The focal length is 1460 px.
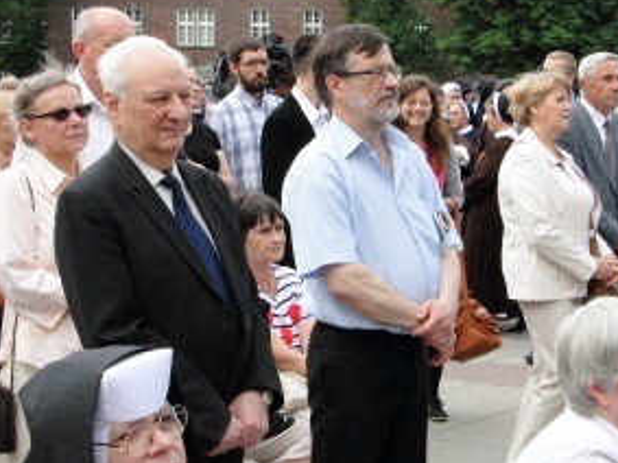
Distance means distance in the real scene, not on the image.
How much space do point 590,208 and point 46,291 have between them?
10.5ft

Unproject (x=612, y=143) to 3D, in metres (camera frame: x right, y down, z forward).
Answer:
(1.78, -0.52, 8.55)

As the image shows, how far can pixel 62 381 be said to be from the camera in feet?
9.27

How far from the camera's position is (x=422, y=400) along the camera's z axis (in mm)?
4834

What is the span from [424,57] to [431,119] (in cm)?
6074

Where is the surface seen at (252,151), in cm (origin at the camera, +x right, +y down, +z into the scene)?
(-35, -50, 912)

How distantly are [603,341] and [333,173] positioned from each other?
1402 millimetres

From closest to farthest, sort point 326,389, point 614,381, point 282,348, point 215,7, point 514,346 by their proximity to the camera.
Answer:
point 614,381 < point 326,389 < point 282,348 < point 514,346 < point 215,7

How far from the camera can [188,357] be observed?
4007mm

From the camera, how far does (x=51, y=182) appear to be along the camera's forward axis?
17.0 feet

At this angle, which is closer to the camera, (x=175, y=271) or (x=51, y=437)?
(x=51, y=437)

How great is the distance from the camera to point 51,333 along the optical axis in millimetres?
5083

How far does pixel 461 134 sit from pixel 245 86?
7.25 m

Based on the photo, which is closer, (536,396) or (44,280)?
(44,280)

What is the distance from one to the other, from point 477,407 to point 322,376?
510 cm

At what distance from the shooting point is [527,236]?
708 centimetres

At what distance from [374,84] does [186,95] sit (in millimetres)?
955

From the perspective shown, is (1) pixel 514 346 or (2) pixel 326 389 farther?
(1) pixel 514 346

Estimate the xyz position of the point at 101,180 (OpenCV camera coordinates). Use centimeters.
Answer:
(-57, -14, 401)

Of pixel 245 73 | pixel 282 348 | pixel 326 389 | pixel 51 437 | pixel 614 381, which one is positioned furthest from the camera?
pixel 245 73

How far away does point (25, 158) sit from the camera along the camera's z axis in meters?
5.30

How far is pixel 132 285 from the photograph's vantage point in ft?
12.9

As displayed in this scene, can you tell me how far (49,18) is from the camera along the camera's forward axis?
77.3 meters
